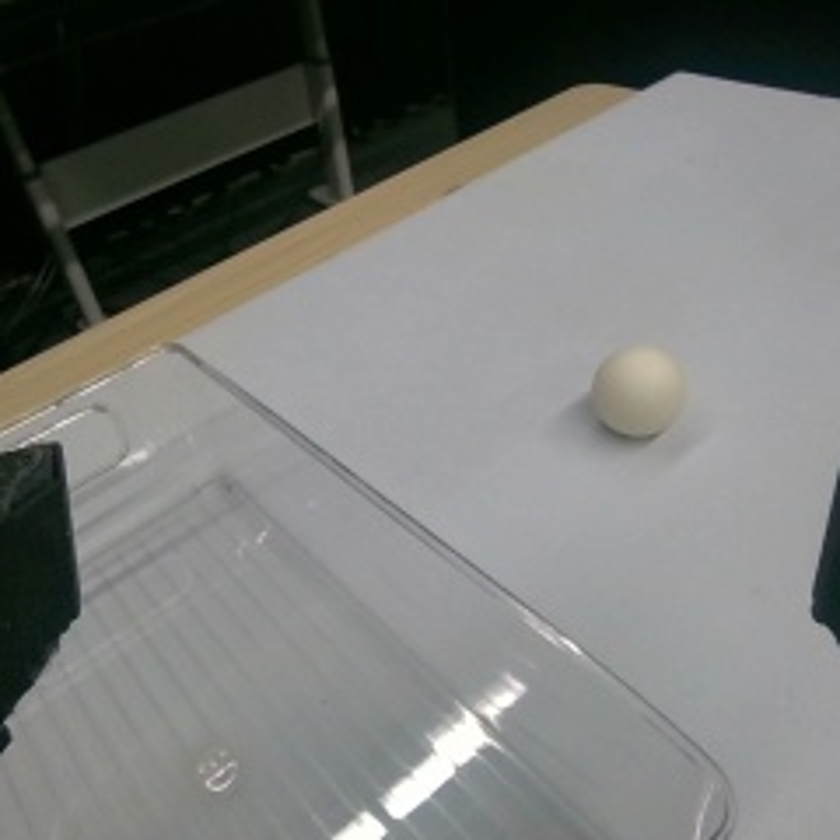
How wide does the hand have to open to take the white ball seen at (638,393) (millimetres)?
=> roughly 38 mm
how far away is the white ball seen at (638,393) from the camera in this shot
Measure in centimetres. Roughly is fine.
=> roughly 32 cm
